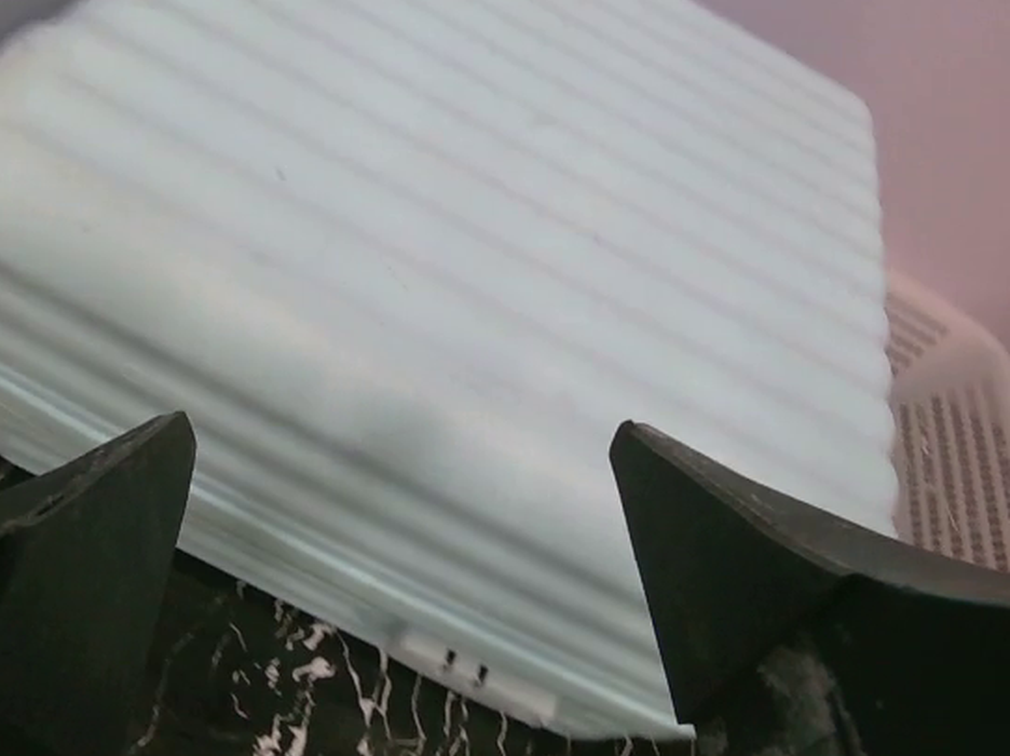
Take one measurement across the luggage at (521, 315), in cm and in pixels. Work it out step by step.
True size ≈ 37.2 cm
Opposite edges: (4, 45), (891, 508)
Size in the image = √((891 - 4)² + (508 - 45)²) = 1001 px
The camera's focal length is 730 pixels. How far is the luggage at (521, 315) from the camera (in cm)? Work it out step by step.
Depth = focal length × true size / size in the image = 730 × 37.2 / 1001 = 27.1 cm
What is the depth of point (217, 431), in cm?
26.0
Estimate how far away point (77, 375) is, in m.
0.267
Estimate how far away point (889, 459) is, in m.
0.291
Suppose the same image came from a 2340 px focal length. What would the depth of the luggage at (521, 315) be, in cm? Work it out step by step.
Depth = focal length × true size / size in the image = 2340 × 37.2 / 1001 = 87.0 cm
